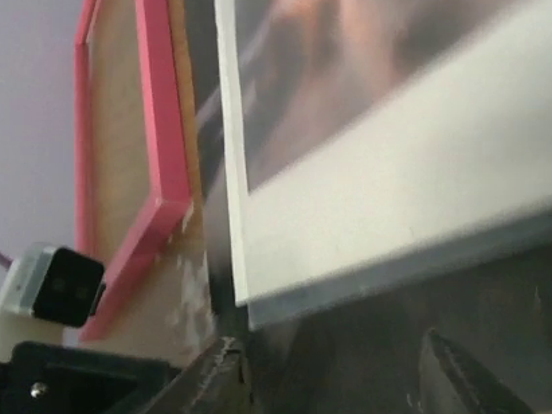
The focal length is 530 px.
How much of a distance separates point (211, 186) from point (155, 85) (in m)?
0.120

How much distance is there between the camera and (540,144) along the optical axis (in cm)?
11.9

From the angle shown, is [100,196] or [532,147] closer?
[532,147]

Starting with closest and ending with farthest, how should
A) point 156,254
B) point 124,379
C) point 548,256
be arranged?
point 548,256
point 124,379
point 156,254

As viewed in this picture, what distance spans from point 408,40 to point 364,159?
0.139 feet

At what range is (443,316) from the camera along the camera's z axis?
14.6 centimetres

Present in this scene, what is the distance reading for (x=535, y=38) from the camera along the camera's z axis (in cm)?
12.0

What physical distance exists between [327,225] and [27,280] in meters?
0.198

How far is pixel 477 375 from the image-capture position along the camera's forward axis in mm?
72

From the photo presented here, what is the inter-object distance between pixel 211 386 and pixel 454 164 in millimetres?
95

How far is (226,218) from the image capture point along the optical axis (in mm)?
288

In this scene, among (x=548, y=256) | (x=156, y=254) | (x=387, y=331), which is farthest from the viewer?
(x=156, y=254)

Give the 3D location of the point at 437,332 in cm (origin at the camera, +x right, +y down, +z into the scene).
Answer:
(4.6, 3.6, 14.9)

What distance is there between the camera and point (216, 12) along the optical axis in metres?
0.313

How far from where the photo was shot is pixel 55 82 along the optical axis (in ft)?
2.501

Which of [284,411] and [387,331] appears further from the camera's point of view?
[284,411]

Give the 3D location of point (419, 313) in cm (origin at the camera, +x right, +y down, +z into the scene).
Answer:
(4.3, 3.2, 15.5)

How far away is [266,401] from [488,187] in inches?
6.15

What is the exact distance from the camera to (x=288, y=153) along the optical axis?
0.230 m

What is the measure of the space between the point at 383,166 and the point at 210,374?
0.107 meters

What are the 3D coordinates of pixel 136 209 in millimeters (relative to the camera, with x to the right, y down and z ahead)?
(-122, 1, 479)

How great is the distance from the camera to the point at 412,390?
15.7 centimetres

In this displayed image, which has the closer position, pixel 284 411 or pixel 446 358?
pixel 446 358
